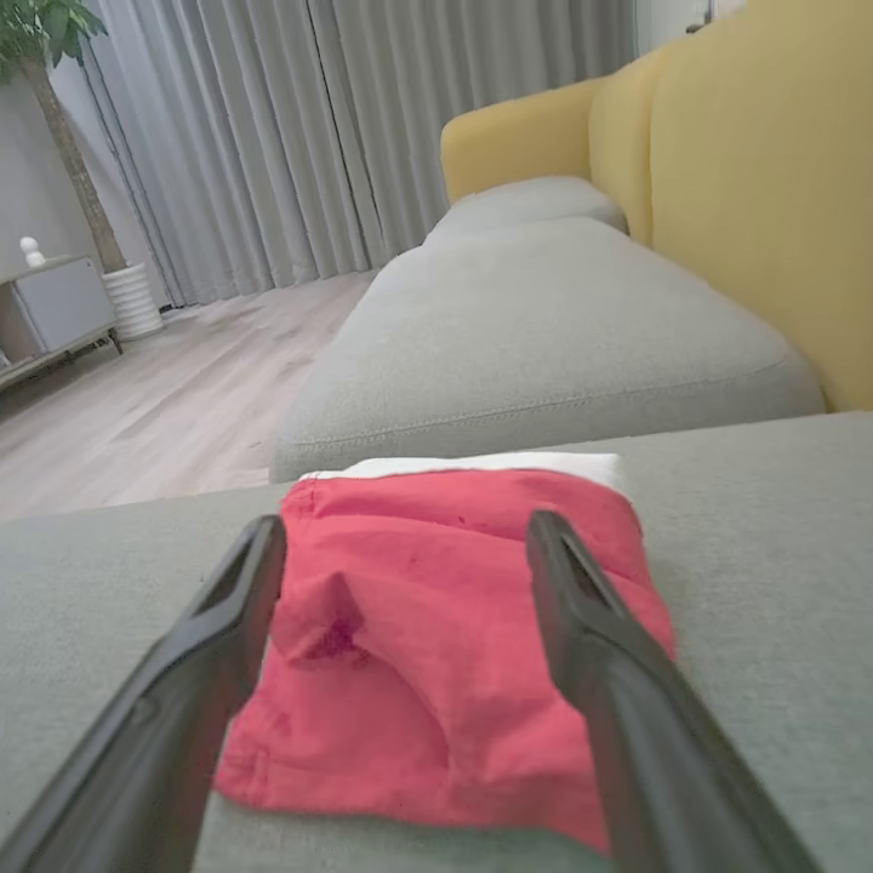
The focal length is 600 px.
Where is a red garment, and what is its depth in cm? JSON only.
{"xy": [405, 723], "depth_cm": 19.4}
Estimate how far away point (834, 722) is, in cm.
18.8
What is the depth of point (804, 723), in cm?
18.9
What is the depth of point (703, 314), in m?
0.632
